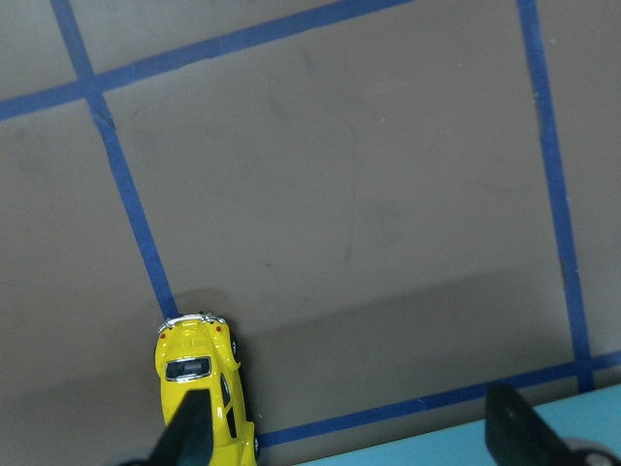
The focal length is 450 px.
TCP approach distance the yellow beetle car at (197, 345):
96 millimetres
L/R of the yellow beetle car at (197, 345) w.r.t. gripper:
left
